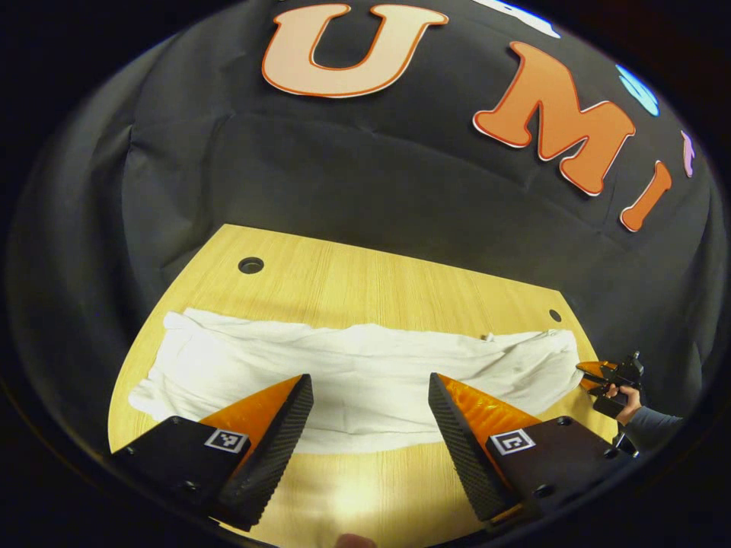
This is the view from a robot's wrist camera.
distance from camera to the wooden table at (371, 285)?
roughly 54 centimeters
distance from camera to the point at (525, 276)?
roughly 67 centimeters
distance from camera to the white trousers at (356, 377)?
roughly 34 centimeters
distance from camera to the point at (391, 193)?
roughly 49 centimeters
